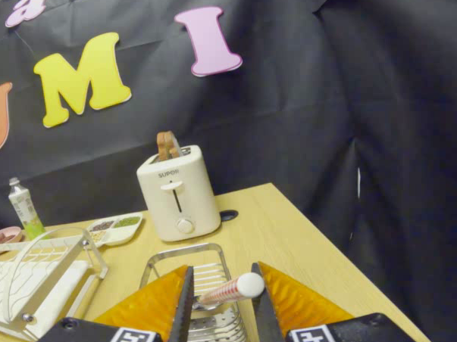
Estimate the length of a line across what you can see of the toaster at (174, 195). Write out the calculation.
Real size ≈ 12.5 cm
Edge pixels: (145, 205), (211, 185)
Apparent size = √((211 - 145)² + (205 - 185)²) = 69 px
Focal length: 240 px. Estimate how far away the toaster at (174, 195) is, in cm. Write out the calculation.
Distance from the camera = focal length · real size / apparent size = 240 · 12.5 / 69 = 43.5 cm
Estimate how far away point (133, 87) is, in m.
0.698
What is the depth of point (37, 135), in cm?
67.5
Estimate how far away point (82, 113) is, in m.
0.690
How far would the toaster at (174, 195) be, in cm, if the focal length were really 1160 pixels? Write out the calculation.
Distance from the camera = focal length · real size / apparent size = 1160 · 12.5 / 69 = 210.1 cm
